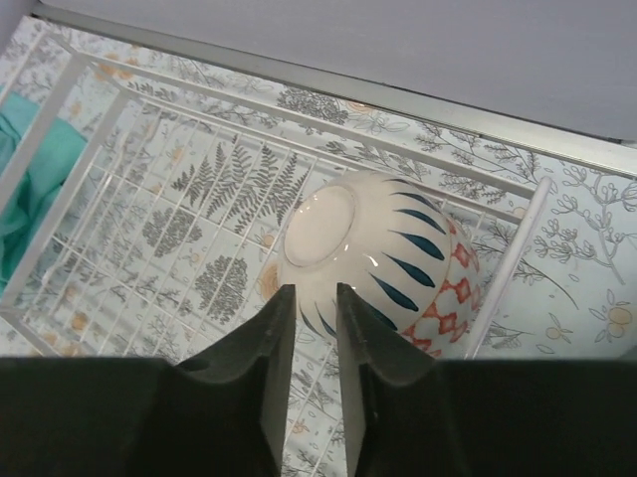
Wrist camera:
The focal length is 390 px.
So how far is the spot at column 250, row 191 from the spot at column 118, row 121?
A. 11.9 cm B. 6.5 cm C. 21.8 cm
C.
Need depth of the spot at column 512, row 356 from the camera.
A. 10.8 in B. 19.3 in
A.
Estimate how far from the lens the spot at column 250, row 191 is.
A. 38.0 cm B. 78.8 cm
A.
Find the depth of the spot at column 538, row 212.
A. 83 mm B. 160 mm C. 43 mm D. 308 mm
B.
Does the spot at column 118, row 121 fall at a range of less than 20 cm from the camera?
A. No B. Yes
A.
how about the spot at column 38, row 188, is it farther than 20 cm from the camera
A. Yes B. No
A.
